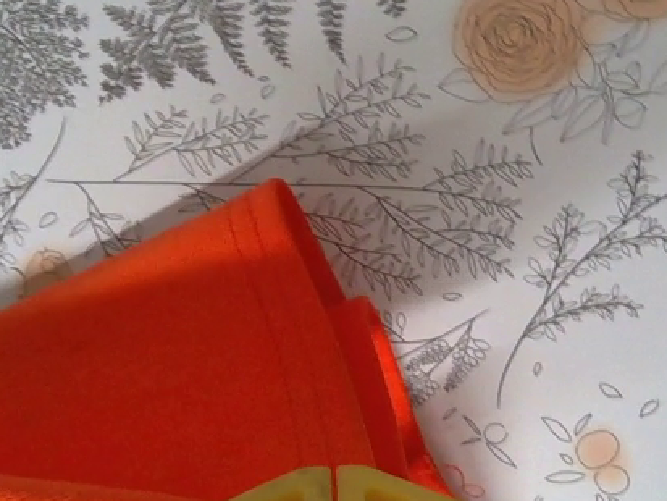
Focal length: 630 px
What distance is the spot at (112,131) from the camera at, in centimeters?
21.2 centimeters.
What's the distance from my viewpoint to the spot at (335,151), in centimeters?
20.2 centimeters.
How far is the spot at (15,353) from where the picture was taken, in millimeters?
186 millimeters.
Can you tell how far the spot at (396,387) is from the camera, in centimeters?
19.2 centimeters.
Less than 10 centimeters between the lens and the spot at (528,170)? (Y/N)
N.
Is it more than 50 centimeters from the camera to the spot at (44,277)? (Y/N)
N.
